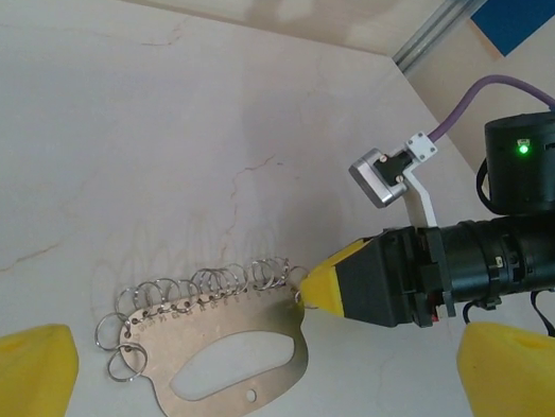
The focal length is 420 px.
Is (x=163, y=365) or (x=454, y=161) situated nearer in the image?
(x=163, y=365)

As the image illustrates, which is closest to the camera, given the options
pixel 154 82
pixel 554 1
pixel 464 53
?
pixel 154 82

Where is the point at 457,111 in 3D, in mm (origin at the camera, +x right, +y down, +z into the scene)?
(136, -73, 316)

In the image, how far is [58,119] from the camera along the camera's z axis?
315 mm

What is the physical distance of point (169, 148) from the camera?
1.185 ft

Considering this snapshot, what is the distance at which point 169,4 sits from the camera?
48.7 centimetres

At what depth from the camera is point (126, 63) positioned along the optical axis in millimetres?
389

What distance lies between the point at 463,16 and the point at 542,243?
587 millimetres

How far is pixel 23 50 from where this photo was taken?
33.2 cm

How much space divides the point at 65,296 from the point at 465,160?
2.082 ft

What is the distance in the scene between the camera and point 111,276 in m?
0.275

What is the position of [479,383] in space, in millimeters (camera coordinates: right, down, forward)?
(42, 37, 90)

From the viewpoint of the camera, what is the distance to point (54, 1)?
1.242 ft

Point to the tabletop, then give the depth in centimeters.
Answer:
[81,126], 32.4 centimeters

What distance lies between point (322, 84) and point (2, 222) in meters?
0.436

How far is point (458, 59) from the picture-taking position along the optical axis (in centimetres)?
74.8

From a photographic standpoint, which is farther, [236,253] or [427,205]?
[236,253]

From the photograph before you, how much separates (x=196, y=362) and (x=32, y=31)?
311 millimetres
